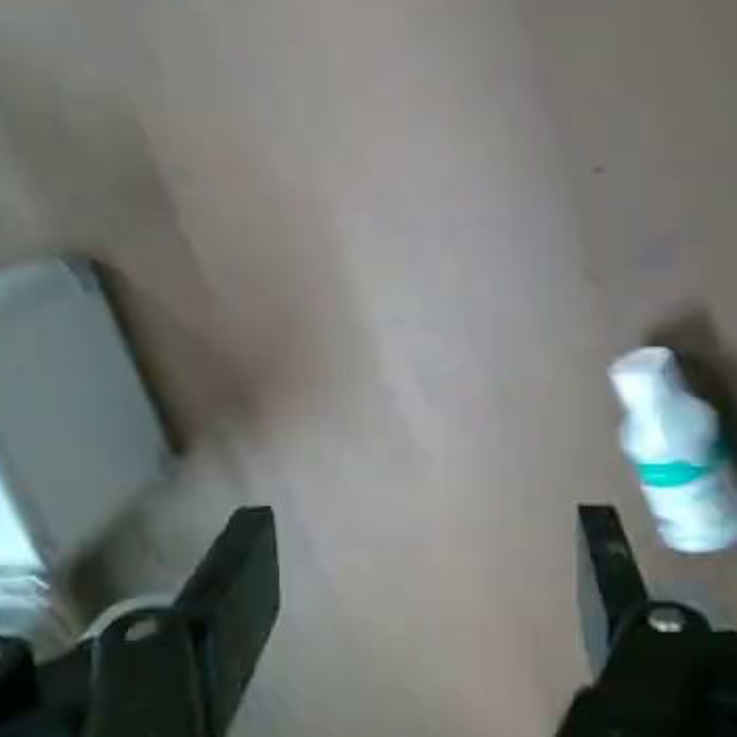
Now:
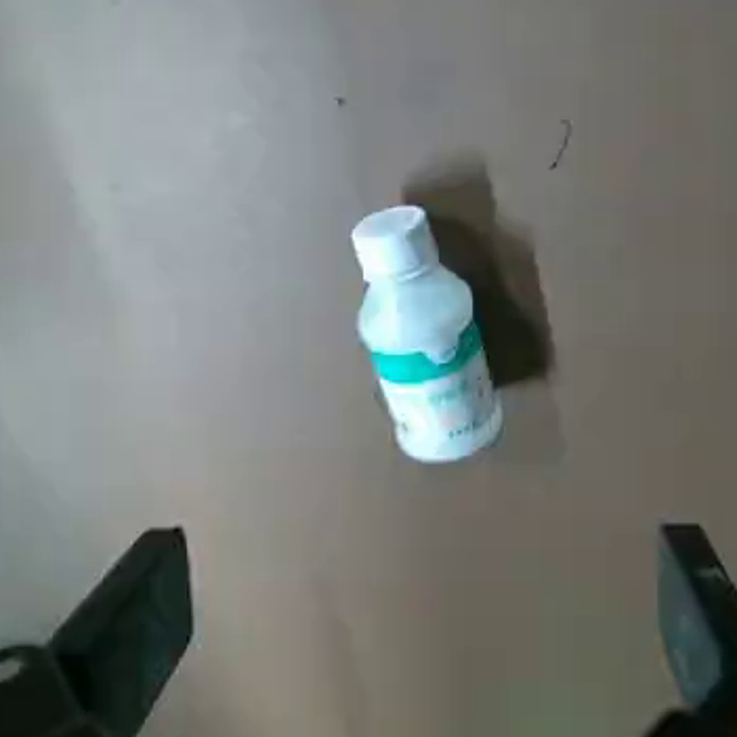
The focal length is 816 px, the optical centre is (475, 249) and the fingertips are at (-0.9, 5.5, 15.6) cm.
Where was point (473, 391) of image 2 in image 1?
[727, 490]
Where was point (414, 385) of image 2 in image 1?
[674, 488]
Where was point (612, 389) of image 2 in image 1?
out of view
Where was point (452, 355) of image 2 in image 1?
[706, 461]
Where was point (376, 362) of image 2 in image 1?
[638, 471]
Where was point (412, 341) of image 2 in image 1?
[670, 452]
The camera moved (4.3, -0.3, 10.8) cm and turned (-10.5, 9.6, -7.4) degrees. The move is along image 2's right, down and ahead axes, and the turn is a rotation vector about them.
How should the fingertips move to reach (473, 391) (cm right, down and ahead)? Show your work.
Same point in image 1: (727, 490)
Lens distortion: small
With the camera's turn undone = (727, 490) rotated by (10.5, -9.6, 7.4) degrees = (556, 349)
Disparity in x = 556 − 473 = 83 px
Pixels from centre = 556 − 475 = 81 px
Depth = (focal length × move right − pixels from centre × move ahead) ÷ disparity = (816 × 4.3 − 81 × 10.8) ÷ 83 = (3508.8 − 874.8) ÷ 83 = 2634 ÷ 83 = 31.7 cm
Right of the camera = (x − centre x) × depth ÷ focal length = (473 − 475) × 31.7 ÷ 816 = -0.1 cm
Down from the camera = (y − centre y) × depth ÷ focal length = (391 − 249) × 31.7 ÷ 816 = 5.5 cm
Offset = (right, down, depth) − fingertips = (-0.1, 5.5, 31.7) − (-0.9, 5.5, 15.6) = (0.8, 0.0, 16.1) cm
Would closing now pinch that exact spot? no
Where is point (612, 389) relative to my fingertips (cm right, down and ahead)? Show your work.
Same point in image 1: out of view, so can't triangulate
Depth by eye ≈ 34.6 cm
Right of the camera = (x − centre x) × depth ÷ focal length = (612 − 475) × 34.6 ÷ 816 = 5.8 cm
Down from the camera = (y − centre y) × depth ÷ focal length = (389 − 249) × 34.6 ÷ 816 = 5.9 cm
Offset = (right, down, depth) − fingertips = (5.8, 5.9, 34.6) − (-0.9, 5.5, 15.6) = (6.7, 0.4, 19.0) cm
Would closing now pinch that exact spot? no
